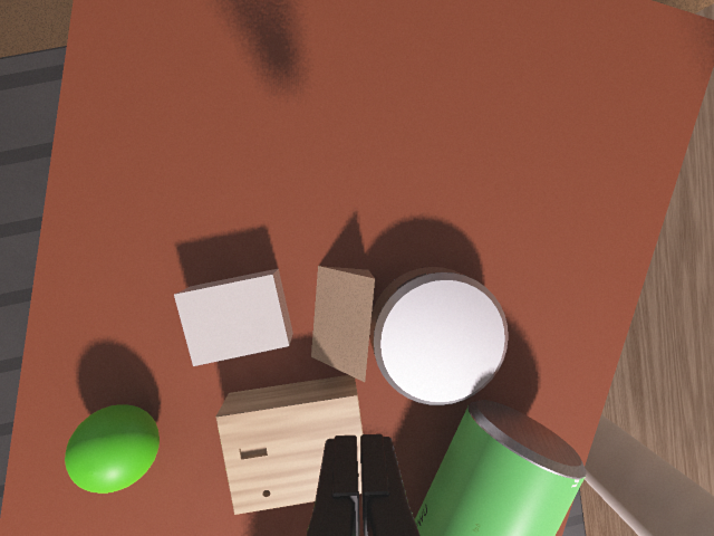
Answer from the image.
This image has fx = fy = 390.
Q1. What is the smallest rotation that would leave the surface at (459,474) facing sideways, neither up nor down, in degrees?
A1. 17

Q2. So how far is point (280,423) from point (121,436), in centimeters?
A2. 9.1

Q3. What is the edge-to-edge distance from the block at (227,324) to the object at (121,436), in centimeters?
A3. 4.8

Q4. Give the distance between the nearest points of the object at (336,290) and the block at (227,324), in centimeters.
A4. 1.3

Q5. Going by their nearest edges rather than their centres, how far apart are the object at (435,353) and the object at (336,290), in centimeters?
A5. 0.4

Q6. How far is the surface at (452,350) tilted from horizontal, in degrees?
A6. 0

